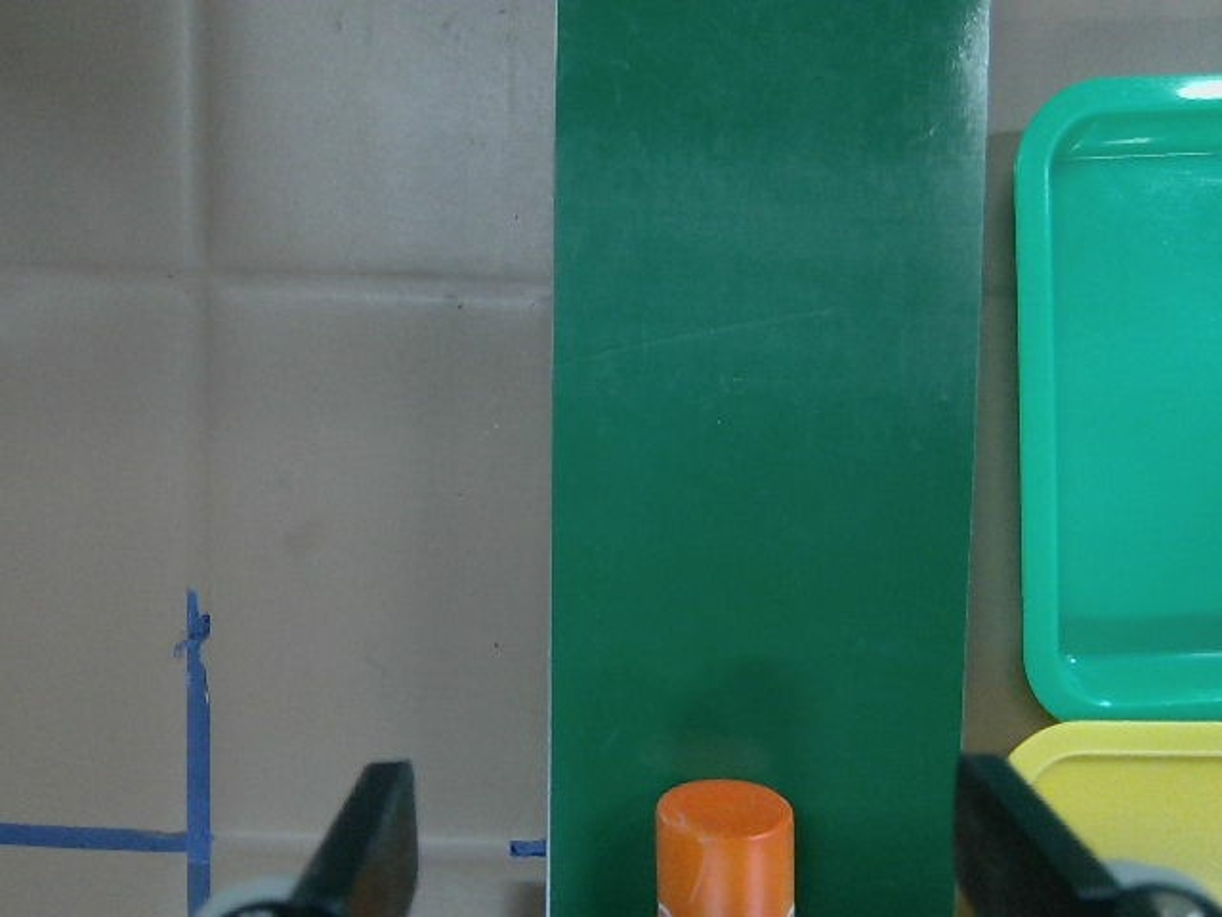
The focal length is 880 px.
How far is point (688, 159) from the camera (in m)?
0.30
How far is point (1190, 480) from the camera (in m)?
0.38
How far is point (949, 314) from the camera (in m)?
0.31
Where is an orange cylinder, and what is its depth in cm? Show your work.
Pixel: (724, 851)
Endpoints: (657, 848), (793, 848)
Apparent size = 793 - 657 = 136 px
Real size ≈ 4.4 cm
Distance from the camera = focal length * real size / apparent size = 880 * 4.4 / 136 = 28.5 cm
